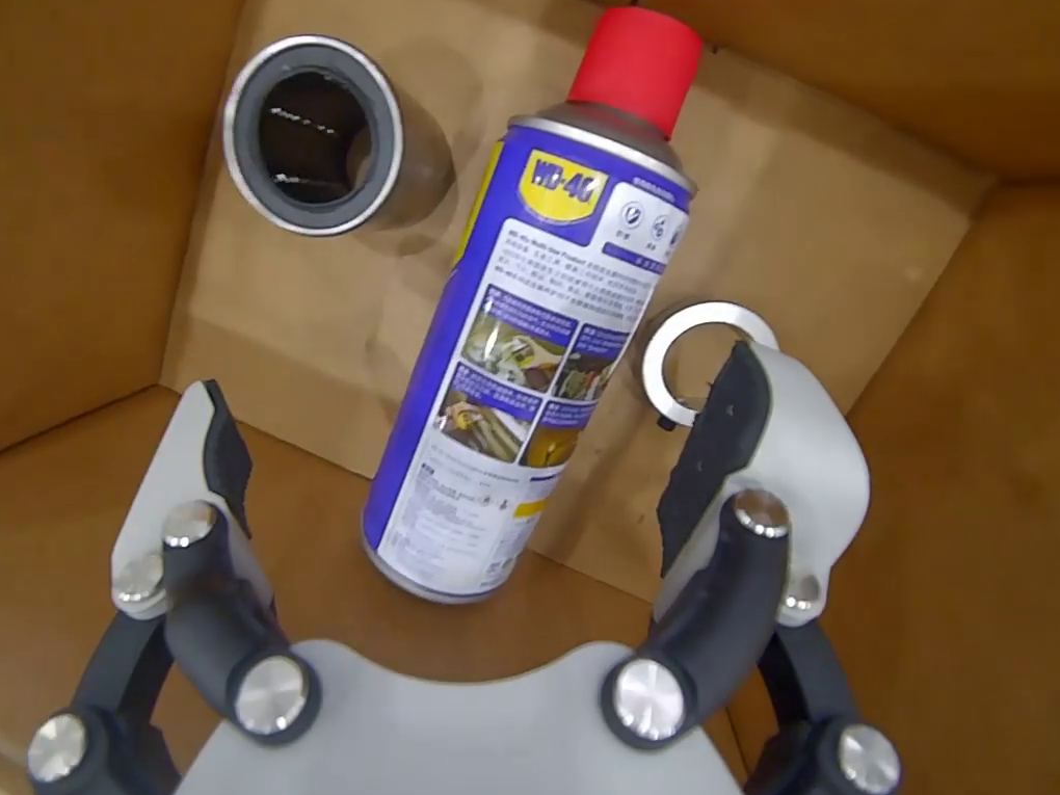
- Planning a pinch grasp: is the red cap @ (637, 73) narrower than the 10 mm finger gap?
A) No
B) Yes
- A) No
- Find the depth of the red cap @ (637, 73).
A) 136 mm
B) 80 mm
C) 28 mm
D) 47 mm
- A) 136 mm
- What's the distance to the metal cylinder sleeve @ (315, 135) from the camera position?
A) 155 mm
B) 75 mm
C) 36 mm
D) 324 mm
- A) 155 mm
